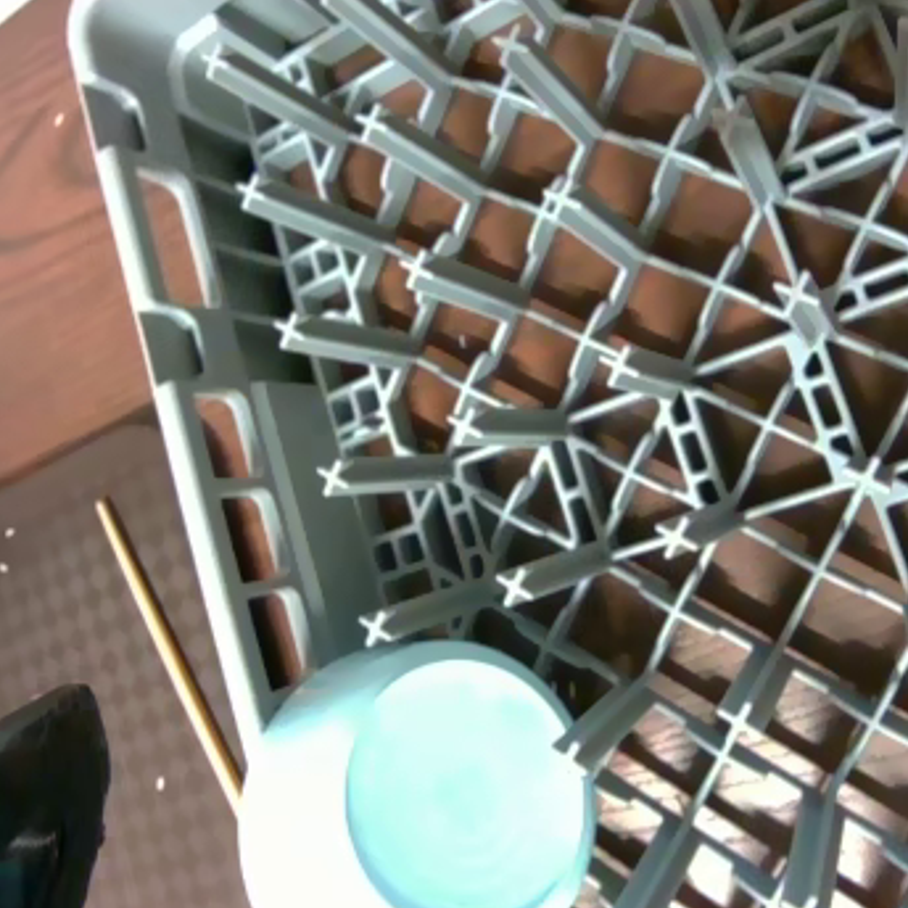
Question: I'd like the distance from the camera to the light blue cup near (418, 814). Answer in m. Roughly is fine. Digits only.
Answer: 0.26

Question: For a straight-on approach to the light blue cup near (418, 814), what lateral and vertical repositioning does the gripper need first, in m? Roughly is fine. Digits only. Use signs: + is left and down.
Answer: 0.04, 0.14

